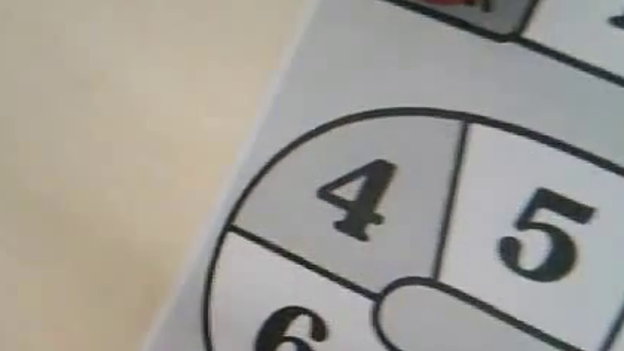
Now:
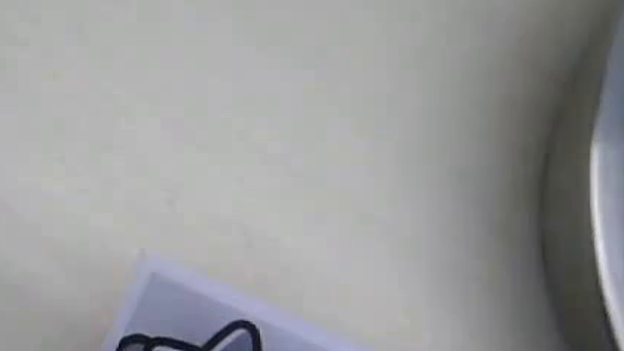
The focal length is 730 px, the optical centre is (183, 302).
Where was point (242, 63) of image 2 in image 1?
out of view
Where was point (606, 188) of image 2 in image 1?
out of view
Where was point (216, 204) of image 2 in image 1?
out of view
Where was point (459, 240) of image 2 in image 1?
out of view
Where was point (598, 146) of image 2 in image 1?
out of view
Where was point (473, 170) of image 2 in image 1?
out of view
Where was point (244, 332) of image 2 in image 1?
out of view
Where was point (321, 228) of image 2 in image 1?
out of view
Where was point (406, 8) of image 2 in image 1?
out of view
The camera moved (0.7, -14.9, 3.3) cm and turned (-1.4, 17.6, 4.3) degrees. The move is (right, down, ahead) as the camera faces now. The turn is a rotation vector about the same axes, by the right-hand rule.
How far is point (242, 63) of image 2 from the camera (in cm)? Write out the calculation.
Same point in image 1: out of view, so can't triangulate
Estimated depth ≈ 17.6 cm
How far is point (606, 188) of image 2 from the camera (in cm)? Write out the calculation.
Same point in image 1: out of view, so can't triangulate
Estimated depth ≈ 13.2 cm
